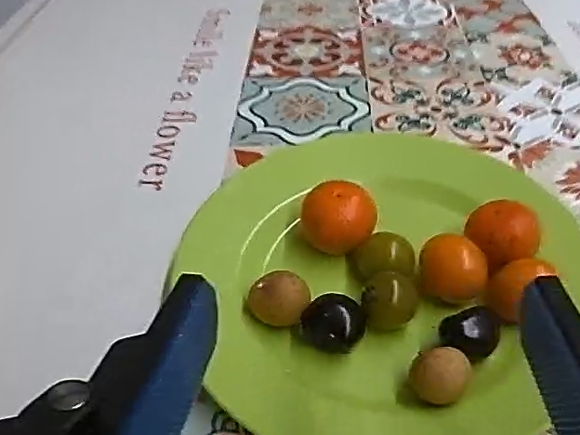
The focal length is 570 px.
Query: If the image centre were the origin and the x-axis pointed left, would the green fruit near 392,296's x value be positive or negative?
Result: negative
Query: If the green fruit near 392,296 slid sideways at a constant speed, which way, right or left, would get it out of the photo sooner?
Result: right
